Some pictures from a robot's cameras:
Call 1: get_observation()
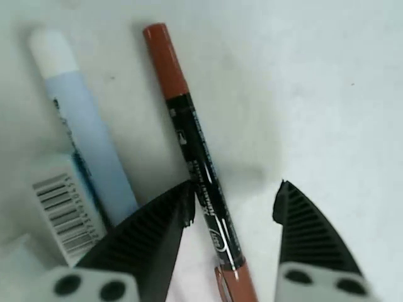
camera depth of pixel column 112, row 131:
128 millimetres
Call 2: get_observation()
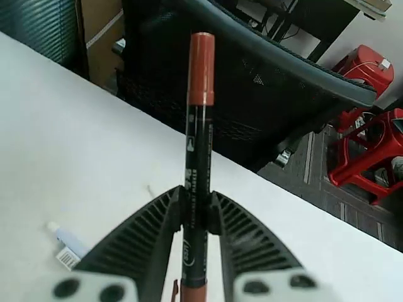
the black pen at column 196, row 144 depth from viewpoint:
136 millimetres
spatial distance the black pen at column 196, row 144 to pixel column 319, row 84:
399 millimetres
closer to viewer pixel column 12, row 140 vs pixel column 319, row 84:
pixel column 12, row 140
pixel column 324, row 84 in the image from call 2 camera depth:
470 millimetres
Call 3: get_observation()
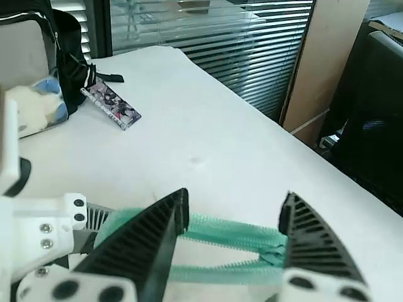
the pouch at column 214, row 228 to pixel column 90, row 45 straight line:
637 millimetres
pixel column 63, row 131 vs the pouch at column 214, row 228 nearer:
the pouch at column 214, row 228
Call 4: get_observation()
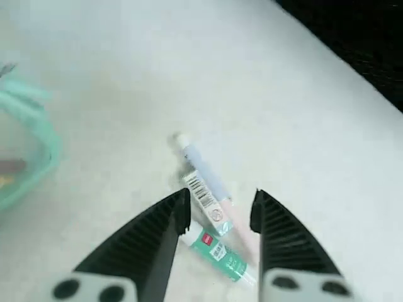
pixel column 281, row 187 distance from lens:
299 millimetres
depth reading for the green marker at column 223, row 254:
251 millimetres
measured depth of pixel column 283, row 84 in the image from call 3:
1312 millimetres
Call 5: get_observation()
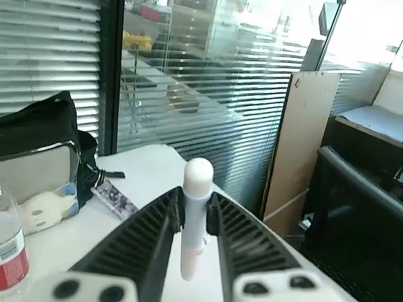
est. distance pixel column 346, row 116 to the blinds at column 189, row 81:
1120 millimetres
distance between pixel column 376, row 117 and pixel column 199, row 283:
1653 millimetres
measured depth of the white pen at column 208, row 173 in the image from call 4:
279 millimetres
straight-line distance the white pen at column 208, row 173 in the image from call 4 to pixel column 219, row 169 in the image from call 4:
13 millimetres
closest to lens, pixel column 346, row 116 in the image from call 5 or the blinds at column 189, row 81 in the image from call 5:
the blinds at column 189, row 81 in the image from call 5
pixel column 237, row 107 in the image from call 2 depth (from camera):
629 millimetres
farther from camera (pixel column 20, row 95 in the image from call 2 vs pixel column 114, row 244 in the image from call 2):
pixel column 20, row 95 in the image from call 2
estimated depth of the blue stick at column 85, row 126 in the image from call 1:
118 millimetres
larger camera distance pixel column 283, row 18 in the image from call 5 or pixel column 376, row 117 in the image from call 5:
pixel column 376, row 117 in the image from call 5
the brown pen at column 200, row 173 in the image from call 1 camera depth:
137 millimetres
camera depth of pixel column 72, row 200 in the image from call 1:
118 millimetres
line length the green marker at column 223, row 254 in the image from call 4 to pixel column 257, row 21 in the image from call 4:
275 millimetres
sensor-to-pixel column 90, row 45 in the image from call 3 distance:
648 millimetres
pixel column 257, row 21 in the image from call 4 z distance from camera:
351 millimetres
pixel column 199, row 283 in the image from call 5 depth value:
504 millimetres
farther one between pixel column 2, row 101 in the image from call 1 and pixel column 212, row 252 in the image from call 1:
pixel column 212, row 252 in the image from call 1
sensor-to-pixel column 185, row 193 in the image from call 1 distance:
128 millimetres
